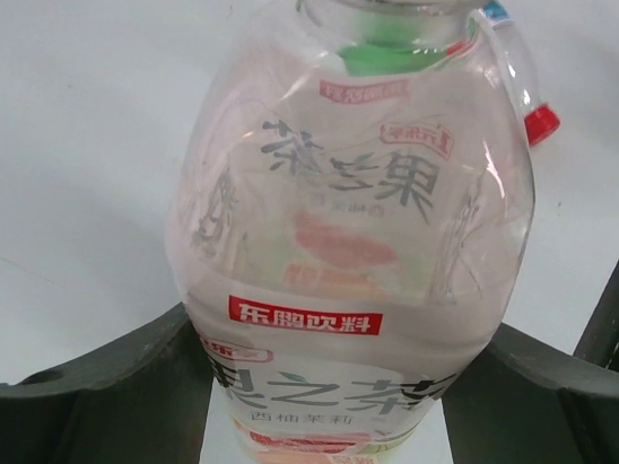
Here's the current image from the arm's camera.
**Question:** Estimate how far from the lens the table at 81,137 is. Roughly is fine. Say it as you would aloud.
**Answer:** thirty-eight centimetres

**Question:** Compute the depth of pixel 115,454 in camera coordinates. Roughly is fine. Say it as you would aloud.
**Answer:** eight centimetres

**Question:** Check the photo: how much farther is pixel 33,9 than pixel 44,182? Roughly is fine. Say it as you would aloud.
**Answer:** seven centimetres

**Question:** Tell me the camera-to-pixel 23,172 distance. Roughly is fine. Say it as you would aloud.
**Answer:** thirty-eight centimetres

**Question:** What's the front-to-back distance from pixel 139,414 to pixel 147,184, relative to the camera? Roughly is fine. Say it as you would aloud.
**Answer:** twenty-eight centimetres

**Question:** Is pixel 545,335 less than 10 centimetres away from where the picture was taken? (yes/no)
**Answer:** no

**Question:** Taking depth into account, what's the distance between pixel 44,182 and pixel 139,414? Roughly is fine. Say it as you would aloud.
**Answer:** thirty-five centimetres

